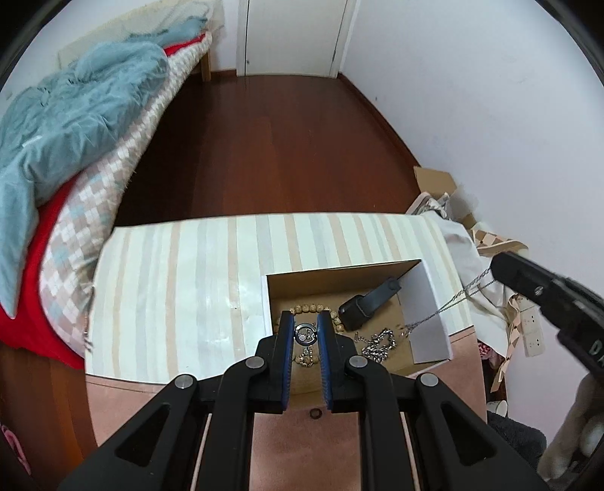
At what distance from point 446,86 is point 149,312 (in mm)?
1302

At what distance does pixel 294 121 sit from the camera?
1.22 meters

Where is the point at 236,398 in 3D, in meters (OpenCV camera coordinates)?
(-0.021, 0.044, 0.061)

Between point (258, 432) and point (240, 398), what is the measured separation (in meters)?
0.20

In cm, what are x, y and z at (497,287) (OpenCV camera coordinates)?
(62.6, 9.9, 54.8)

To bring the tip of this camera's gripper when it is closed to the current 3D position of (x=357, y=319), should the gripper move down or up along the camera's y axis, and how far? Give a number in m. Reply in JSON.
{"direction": "down", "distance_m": 0.031}

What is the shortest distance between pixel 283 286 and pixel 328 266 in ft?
0.28

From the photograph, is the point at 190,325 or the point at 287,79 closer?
the point at 190,325

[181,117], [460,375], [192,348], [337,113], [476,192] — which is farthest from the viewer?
[337,113]

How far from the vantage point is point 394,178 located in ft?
3.64

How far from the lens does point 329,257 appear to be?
0.31 metres

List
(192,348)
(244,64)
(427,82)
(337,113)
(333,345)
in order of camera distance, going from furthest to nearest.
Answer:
1. (244,64)
2. (337,113)
3. (427,82)
4. (192,348)
5. (333,345)

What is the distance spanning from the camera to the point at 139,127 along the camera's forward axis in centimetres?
43.0

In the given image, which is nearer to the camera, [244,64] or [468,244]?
[468,244]

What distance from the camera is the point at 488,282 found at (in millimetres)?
564

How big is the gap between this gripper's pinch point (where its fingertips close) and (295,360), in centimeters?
13.1

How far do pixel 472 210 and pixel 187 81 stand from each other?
2.30 m

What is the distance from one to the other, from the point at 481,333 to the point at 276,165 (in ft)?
3.48

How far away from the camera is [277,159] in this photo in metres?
1.03

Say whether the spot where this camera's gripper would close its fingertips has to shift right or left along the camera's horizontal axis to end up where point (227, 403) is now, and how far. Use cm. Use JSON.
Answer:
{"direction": "left", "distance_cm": 2.3}

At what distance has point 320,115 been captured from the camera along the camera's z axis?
1.30m

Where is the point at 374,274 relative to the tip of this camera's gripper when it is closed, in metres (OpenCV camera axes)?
(0.079, -0.015, 0.118)

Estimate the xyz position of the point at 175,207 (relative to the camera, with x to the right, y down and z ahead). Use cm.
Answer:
(-52.0, -20.1, 82.4)

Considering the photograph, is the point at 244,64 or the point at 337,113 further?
the point at 244,64

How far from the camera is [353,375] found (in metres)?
0.07

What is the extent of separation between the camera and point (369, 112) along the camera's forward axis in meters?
1.42

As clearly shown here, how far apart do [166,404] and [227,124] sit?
1.41 metres
